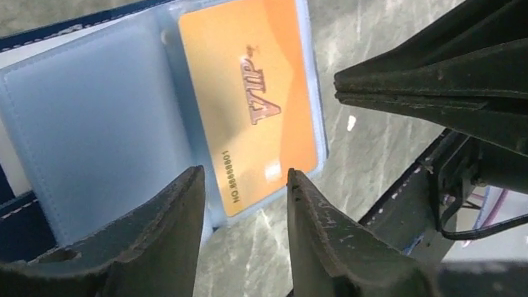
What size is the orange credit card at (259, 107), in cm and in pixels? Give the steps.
Physical size: about 8.5 cm
Edge pixels: (234, 1), (279, 188)
Apparent size = sqrt((279 - 234)^2 + (188 - 1)^2) = 192 px
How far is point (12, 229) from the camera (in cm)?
11.5
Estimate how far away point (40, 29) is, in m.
0.13
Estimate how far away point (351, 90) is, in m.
0.18
